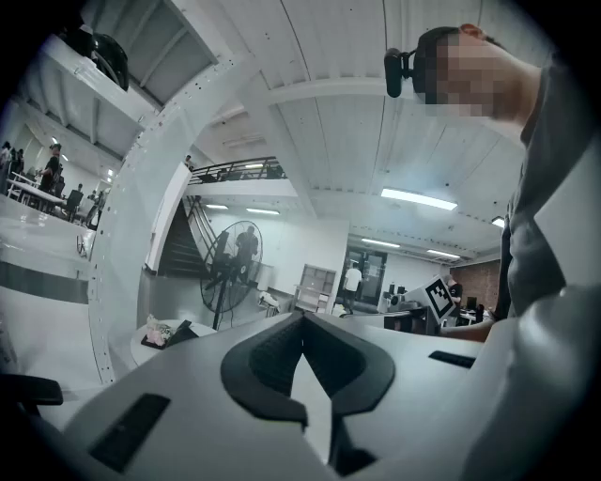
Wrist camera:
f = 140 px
depth check: the point at x=315, y=296 beyond the point at x=362, y=147? True or false? true
What distance is the point at x=338, y=211 from the camera at? I need it in m. 3.61
Give the depth of the point at x=303, y=164 relative to the camera. I need it in m. 2.32
Where along the depth axis is the point at x=413, y=266, counting from the camera? I need it in m. 4.50
So how far away from us is the point at x=321, y=131 in this picture? I need it in m. 1.58
How far from the point at x=321, y=131 is the point at x=368, y=119? I need it in m. 0.61
Distance between the point at x=362, y=147 and the point at x=338, y=211 please
I need it in m. 2.06
From the point at x=413, y=266, how far is the point at x=303, y=164? I need it in m. 5.32
